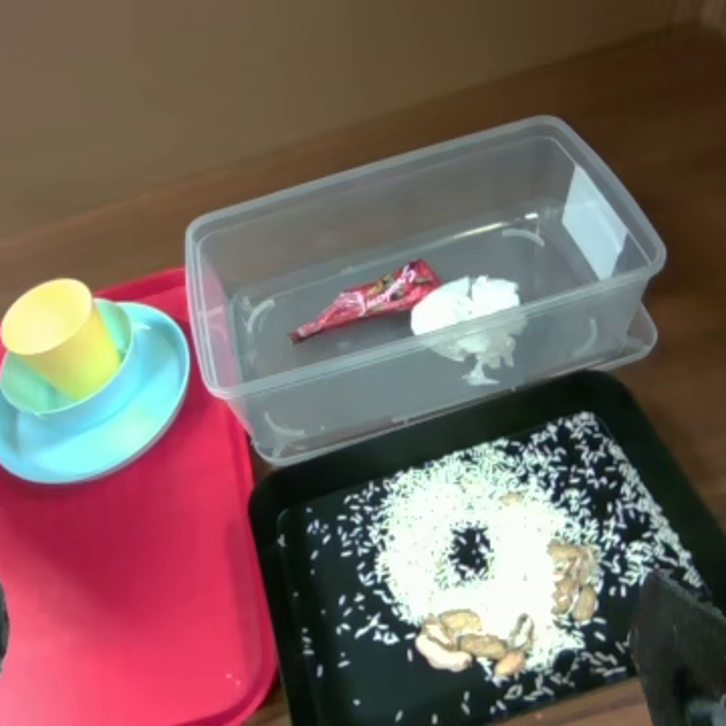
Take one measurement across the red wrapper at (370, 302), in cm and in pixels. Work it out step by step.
Real size: about 13.3 cm
Edges: (291, 337), (435, 274)
Apparent size = sqrt((435 - 291)^2 + (337 - 274)^2) = 157 px
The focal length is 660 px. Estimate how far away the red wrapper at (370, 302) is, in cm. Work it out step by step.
Depth = focal length * real size / apparent size = 660 * 13.3 / 157 = 55.9 cm
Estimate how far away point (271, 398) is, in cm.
44.2
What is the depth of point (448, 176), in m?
0.538
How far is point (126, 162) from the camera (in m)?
0.708
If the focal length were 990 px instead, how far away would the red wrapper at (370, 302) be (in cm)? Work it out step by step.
Depth = focal length * real size / apparent size = 990 * 13.3 / 157 = 83.9 cm
